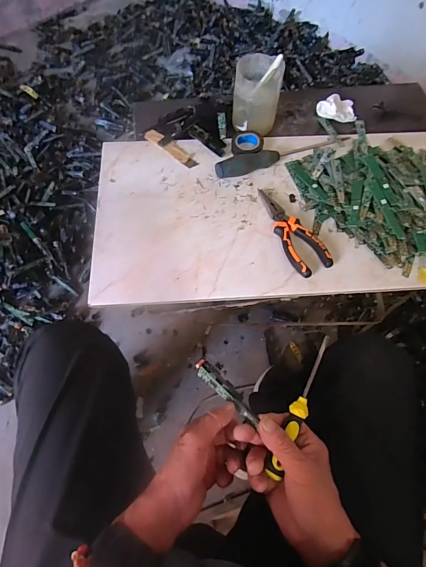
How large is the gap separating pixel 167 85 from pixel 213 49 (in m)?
0.215

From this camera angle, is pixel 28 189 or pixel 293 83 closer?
pixel 28 189

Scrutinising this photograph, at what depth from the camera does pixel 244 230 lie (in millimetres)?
507

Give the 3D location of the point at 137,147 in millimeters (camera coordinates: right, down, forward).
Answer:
(-122, -219, 560)

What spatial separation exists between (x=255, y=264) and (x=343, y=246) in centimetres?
13.6

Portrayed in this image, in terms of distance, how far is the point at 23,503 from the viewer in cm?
34.5

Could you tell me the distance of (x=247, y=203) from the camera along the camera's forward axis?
52.7 cm

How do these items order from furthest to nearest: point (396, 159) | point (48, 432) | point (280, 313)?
point (280, 313) > point (396, 159) > point (48, 432)

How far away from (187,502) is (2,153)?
1.113m

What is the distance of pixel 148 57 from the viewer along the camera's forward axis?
1273 mm

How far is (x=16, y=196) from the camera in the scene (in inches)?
37.16

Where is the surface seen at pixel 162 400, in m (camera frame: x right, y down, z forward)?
(-0.119, 0.276, 0.817)

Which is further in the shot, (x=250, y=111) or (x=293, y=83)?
(x=293, y=83)

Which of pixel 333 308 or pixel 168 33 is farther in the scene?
pixel 168 33

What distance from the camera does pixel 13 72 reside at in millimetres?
1200

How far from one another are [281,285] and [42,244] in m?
0.687

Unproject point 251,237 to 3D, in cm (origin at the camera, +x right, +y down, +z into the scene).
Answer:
(5.5, -6.6, 50.2)

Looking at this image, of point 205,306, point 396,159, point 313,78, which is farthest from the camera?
point 313,78

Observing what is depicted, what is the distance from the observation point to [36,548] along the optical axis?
0.330 metres

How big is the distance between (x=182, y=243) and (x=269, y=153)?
199 millimetres

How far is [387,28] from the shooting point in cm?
108.2

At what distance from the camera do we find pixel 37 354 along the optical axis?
1.363 feet

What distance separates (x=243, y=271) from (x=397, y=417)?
25.6 cm
